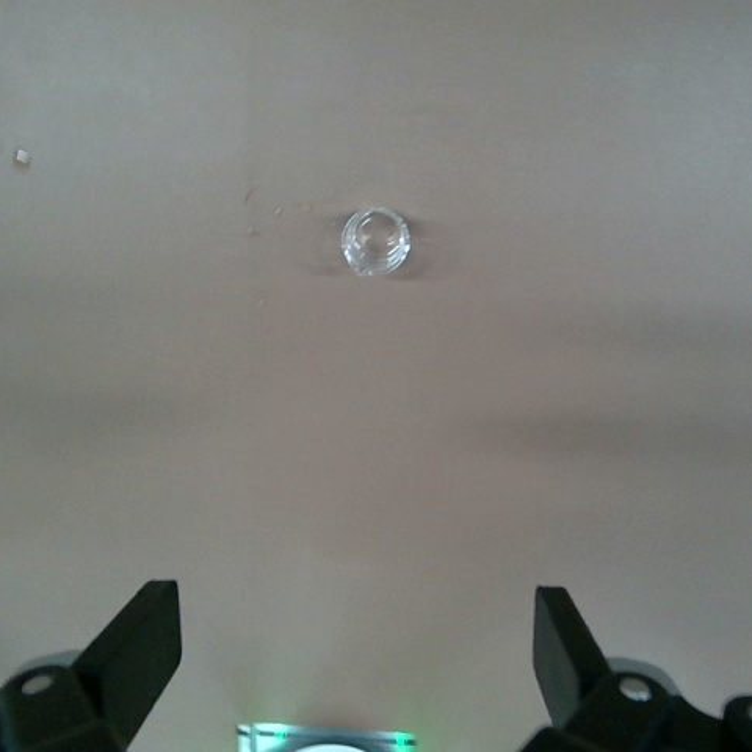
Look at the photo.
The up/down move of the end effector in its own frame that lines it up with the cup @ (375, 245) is 5 inches up.
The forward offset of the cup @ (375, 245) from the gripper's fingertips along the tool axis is 14 inches.
